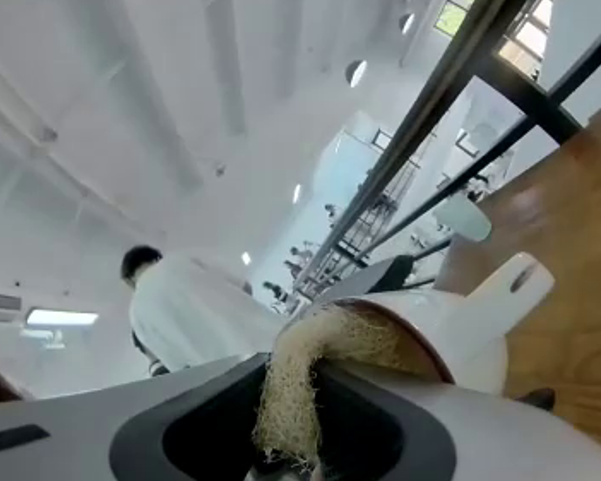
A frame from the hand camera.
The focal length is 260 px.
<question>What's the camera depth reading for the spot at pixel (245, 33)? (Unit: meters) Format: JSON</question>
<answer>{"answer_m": 2.76}</answer>
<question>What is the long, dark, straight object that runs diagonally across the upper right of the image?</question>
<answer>It is a bar of a metal railing or frame.</answer>
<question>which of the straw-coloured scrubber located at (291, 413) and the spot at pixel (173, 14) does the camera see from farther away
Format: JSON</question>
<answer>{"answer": "spot at pixel (173, 14)"}</answer>
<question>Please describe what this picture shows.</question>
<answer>A gripper holds a tan, fibrous item at the mouth of a white container beside a wooden surface, with a person in a white top and a bright, high-ceilinged room in the background.</answer>
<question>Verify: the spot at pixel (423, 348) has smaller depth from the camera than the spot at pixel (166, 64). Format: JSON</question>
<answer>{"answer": true}</answer>
